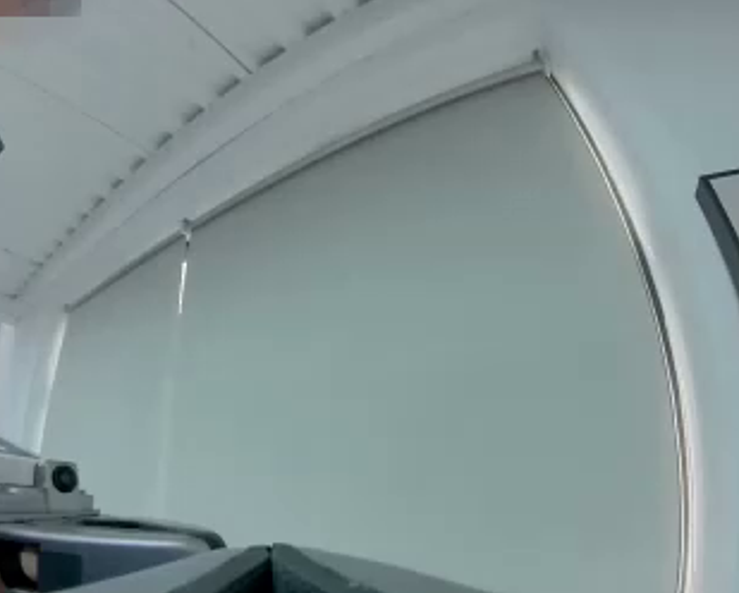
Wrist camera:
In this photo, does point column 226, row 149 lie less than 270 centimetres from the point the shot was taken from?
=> Yes
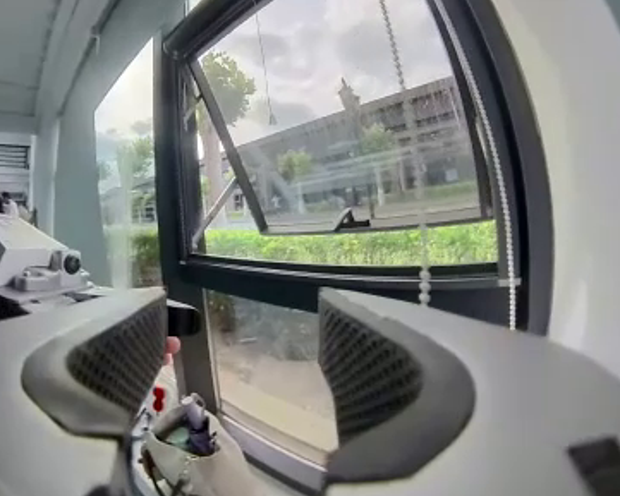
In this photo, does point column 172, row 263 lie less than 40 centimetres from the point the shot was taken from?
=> No
